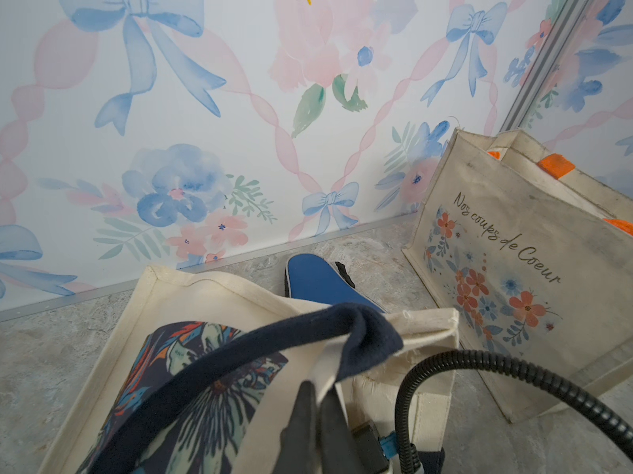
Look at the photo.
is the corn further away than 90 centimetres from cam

I can't spot any corn.

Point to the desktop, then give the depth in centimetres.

No desktop in view, so I can't say.

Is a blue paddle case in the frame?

yep

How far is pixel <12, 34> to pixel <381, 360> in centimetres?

44.7 centimetres

